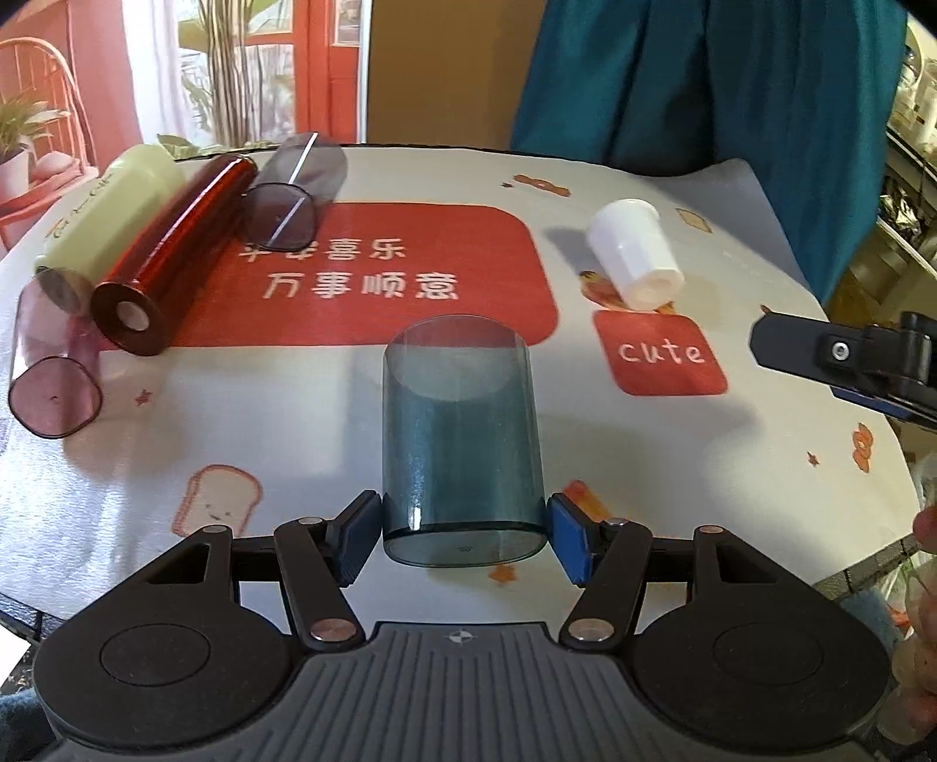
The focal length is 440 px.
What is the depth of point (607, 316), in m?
0.292
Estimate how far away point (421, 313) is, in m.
0.272
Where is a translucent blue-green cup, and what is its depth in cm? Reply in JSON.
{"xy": [463, 477], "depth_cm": 12.7}
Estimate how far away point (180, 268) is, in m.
0.227
